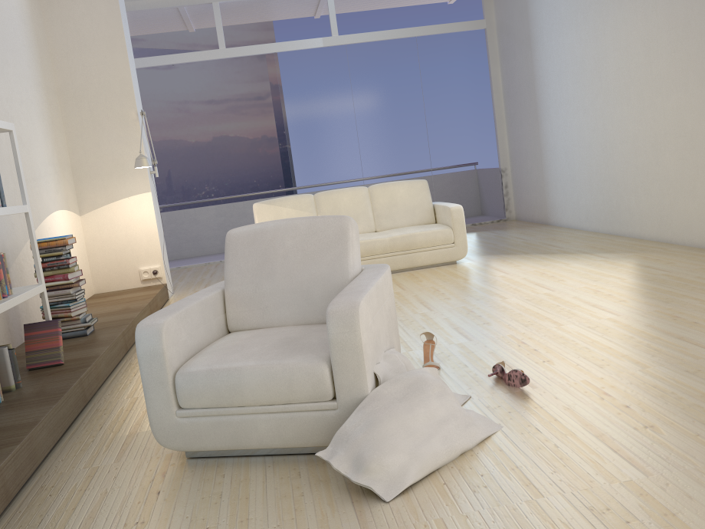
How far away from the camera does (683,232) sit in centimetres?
596

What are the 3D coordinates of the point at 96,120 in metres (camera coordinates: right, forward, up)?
(-2.48, 6.56, 1.39)

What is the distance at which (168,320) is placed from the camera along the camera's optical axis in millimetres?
2684

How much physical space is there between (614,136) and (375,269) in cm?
468

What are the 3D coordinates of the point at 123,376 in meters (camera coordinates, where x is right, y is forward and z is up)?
(-1.38, 4.12, -0.67)

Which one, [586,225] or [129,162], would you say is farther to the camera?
[586,225]

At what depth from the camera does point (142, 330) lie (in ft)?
8.72

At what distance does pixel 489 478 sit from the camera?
223cm

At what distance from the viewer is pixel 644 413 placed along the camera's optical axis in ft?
8.42

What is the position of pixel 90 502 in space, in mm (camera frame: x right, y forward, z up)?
(-940, 2440, -852)

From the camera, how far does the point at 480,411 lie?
281cm

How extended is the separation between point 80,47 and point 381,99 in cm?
427

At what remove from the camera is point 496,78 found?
9.63 meters

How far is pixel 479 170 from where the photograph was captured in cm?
979

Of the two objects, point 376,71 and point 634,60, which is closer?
point 634,60

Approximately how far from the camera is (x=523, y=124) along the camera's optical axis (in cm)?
908

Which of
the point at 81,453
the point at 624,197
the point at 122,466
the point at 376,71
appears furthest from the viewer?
the point at 376,71

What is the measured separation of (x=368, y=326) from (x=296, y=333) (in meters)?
0.46

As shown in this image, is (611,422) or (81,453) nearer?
(611,422)

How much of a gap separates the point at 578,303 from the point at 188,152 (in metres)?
11.5

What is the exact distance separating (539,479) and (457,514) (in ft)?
1.06

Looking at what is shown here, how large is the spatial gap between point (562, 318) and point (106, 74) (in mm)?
4877

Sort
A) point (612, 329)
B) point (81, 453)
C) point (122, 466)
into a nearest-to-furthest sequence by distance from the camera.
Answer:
1. point (122, 466)
2. point (81, 453)
3. point (612, 329)
